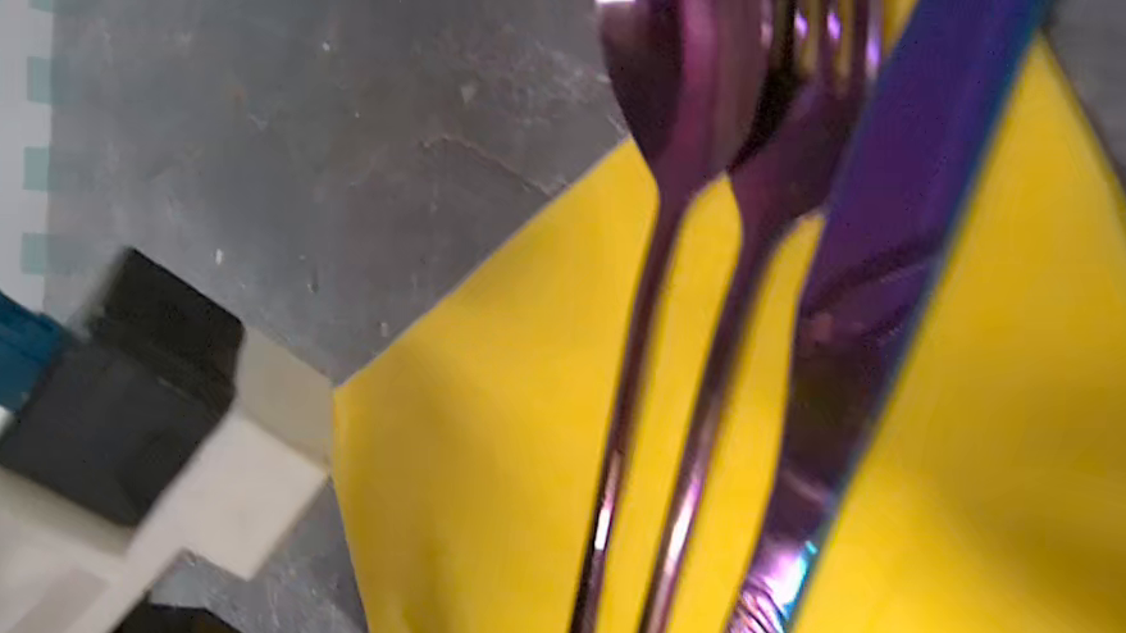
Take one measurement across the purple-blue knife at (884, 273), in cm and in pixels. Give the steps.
Actual size ~ 1.8 cm
Edge pixels: (817, 247), (931, 292)
Size in pixels = sqrt((931 - 817)**2 + (292 - 247)**2) = 123 px
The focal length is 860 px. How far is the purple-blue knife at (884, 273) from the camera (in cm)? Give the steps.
Distance = focal length * actual size / size in pixels = 860 * 1.8 / 123 = 12.6 cm
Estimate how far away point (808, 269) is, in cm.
13.6
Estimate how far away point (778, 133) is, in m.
0.139
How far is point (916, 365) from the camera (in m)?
0.125
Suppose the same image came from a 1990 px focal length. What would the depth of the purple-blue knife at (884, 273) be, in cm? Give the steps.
Distance = focal length * actual size / size in pixels = 1990 * 1.8 / 123 = 29.1 cm
